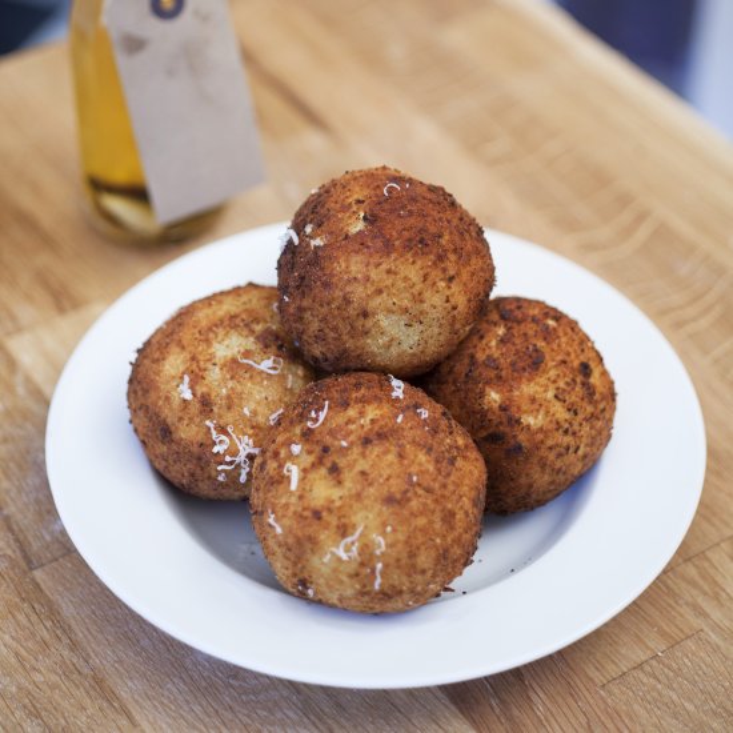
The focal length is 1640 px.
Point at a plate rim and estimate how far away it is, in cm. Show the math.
Location: (323, 676)
Opposite edges: (45, 447), (691, 521)
Size in pixels = sqrt((691 - 45)^2 + (521 - 447)^2) = 650 px
Real size ≈ 19.4 cm
Depth = focal length * real size / size in pixels = 1640 * 19.4 / 650 = 48.9 cm
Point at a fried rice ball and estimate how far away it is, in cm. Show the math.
Location: (367, 495)
Opposite edges: (343, 375), (391, 609)
Size in pixels = sqrt((391 - 343)^2 + (609 - 375)^2) = 239 px
Real size ≈ 7.2 cm
Depth = focal length * real size / size in pixels = 1640 * 7.2 / 239 = 49.4 cm
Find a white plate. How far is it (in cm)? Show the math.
Location: (509, 565)
Opposite edges: (56, 501), (696, 501)
Size in pixels = 696 - 56 = 640 px
Real size ≈ 20.8 cm
Depth = focal length * real size / size in pixels = 1640 * 20.8 / 640 = 53.3 cm
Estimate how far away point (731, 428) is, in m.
0.62
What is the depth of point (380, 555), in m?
0.48
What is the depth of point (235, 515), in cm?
56.8
